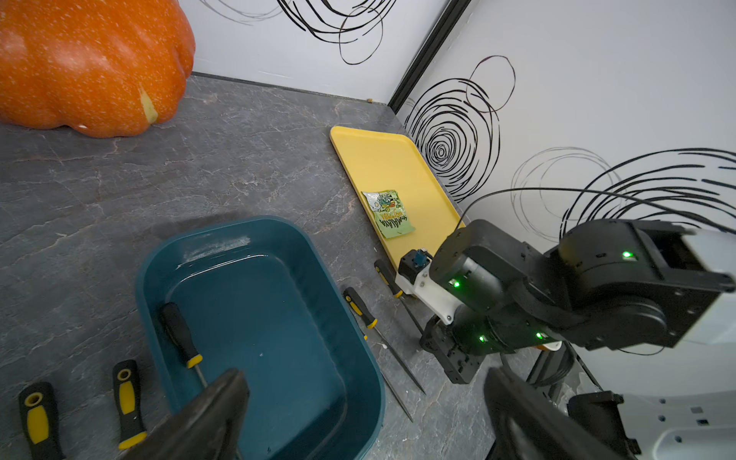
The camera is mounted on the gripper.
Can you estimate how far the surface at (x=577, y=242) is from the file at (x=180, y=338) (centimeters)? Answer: Roughly 35.6 centimeters.
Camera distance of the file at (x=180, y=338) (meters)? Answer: It's about 0.239 meters away.
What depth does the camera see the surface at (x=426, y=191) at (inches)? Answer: The surface at (x=426, y=191) sits about 24.5 inches away.
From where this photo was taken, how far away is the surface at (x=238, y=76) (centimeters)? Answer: The camera is 51.9 centimeters from the surface at (x=238, y=76).
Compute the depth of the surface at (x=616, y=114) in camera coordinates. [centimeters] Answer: The camera is 49.2 centimeters from the surface at (x=616, y=114).
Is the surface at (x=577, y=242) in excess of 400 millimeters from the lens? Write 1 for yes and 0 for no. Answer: 0
